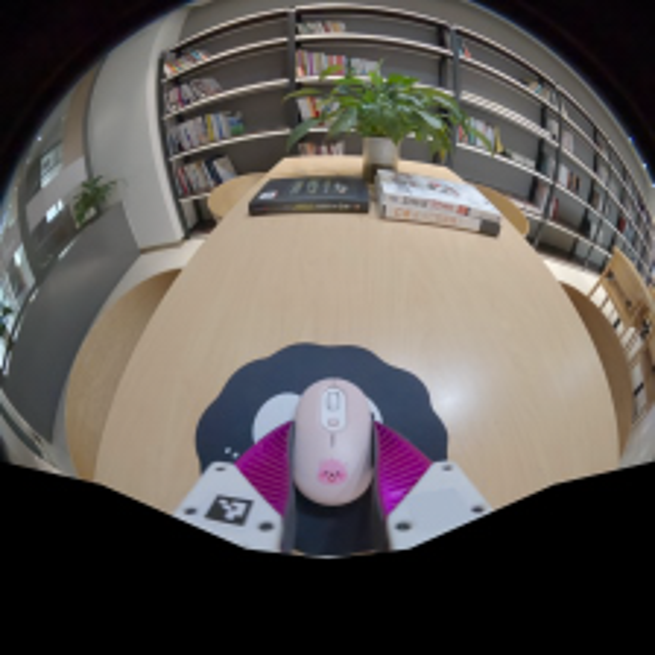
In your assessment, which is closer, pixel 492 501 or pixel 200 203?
pixel 492 501

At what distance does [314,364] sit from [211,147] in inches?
93.00

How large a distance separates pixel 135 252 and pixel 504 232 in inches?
112.54

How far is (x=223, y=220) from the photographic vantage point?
0.48 meters

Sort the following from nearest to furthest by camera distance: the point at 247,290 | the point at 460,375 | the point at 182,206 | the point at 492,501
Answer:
the point at 492,501, the point at 460,375, the point at 247,290, the point at 182,206

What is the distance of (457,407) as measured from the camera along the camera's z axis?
0.689 ft

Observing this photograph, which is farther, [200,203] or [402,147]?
[200,203]

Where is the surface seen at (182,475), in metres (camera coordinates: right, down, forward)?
(-0.129, 0.131, 0.169)

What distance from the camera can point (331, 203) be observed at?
455 millimetres

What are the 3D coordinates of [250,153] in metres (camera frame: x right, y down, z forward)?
(-0.666, -1.477, 1.737)

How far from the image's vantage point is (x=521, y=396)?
0.686 feet

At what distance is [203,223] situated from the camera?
7.253 ft

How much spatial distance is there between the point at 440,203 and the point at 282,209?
311 millimetres

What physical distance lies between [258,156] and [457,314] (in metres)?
2.19

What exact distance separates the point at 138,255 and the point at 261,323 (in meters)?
2.65

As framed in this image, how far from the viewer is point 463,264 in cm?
35.9

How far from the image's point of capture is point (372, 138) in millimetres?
521

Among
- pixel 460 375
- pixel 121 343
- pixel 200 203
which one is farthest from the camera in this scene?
pixel 200 203

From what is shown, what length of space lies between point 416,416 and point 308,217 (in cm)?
39.9

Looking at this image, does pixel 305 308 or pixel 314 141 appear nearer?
pixel 305 308

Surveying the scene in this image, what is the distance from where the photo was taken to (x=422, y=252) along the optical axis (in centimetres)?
37.6

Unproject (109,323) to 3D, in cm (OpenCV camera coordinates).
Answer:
(-40.5, -0.7, 34.0)

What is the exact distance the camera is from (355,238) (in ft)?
1.32
